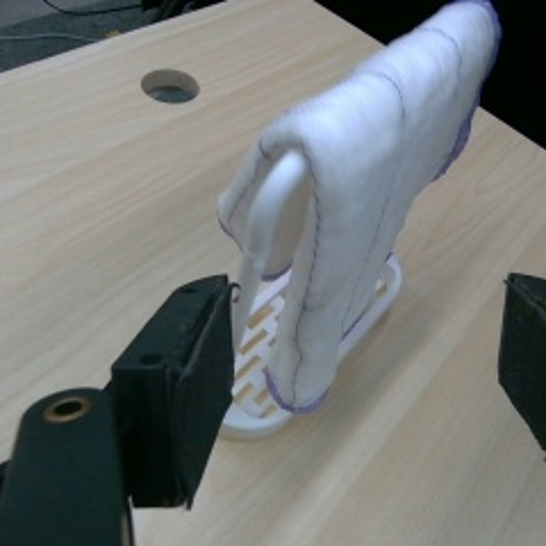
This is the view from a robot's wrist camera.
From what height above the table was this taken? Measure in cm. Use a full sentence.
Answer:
The lens's height over the table is 27.8 cm.
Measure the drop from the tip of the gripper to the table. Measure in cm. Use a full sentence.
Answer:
The tool tip's height over the table is 18.8 cm.
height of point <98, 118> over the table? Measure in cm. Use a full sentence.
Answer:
Relative to the table, the height of point <98, 118> is 0.0 cm.
